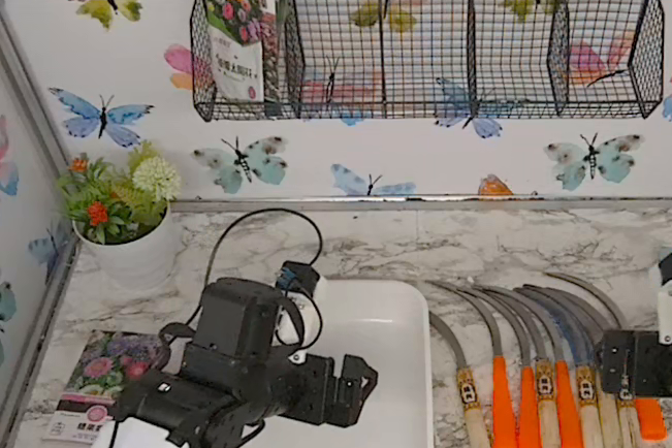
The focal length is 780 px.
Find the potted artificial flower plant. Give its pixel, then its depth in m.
(122, 214), 1.026 m
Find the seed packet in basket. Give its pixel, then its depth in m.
(242, 2), 0.889 m
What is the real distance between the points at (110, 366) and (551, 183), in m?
0.719
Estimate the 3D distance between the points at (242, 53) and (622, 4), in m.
0.470
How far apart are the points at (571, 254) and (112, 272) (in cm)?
67.7
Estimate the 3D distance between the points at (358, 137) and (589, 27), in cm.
38.5
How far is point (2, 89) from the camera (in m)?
1.061
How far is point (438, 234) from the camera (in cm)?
119.6
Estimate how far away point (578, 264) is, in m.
1.159
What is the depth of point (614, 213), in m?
1.232
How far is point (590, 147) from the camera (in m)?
1.213
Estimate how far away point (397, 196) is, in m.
1.281
